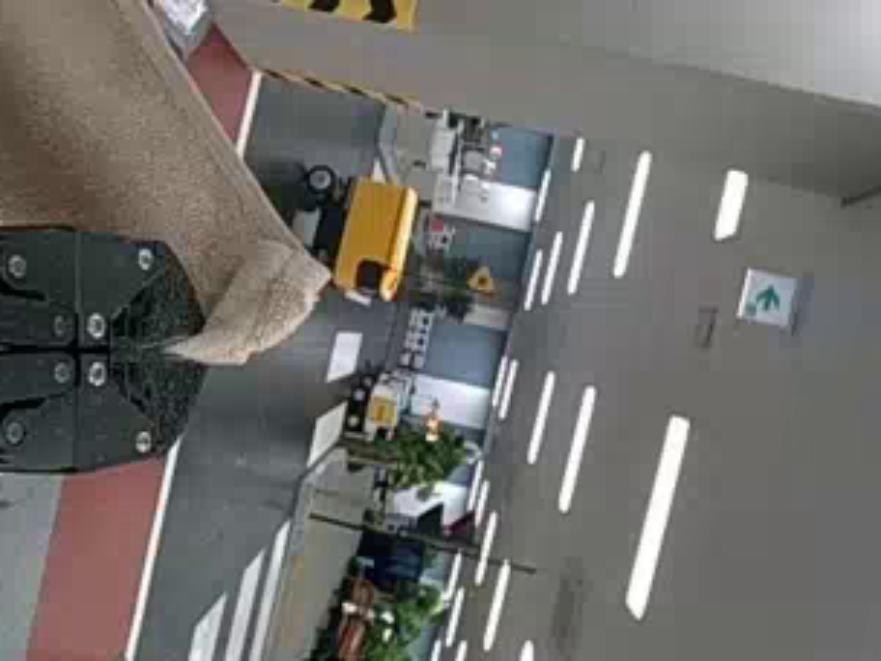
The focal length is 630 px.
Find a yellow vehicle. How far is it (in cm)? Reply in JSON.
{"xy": [369, 210], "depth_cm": 405.8}
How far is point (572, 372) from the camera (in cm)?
761.7
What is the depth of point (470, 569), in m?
11.706
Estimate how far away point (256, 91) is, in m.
2.996
